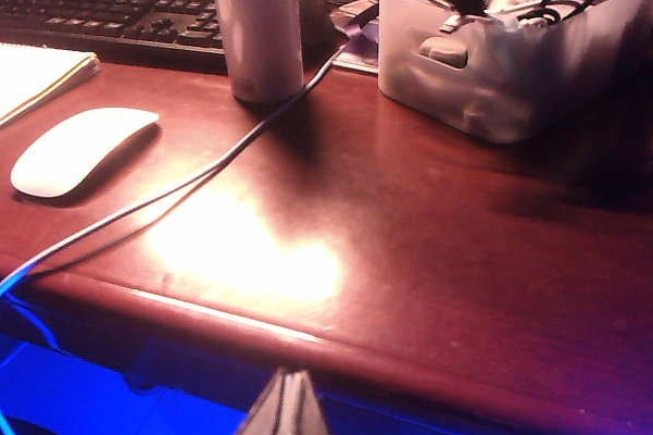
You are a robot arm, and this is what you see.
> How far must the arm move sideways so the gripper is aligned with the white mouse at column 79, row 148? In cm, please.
left: 18.1
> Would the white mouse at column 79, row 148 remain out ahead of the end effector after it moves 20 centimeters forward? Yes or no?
Yes
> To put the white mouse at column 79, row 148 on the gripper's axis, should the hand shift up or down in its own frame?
down
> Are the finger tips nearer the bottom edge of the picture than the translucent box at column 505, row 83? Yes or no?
Yes
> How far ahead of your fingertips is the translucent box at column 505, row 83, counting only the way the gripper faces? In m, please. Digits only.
0.265
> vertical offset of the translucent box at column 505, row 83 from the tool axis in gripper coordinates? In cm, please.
down: 2.6
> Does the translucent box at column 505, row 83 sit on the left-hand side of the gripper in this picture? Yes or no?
No
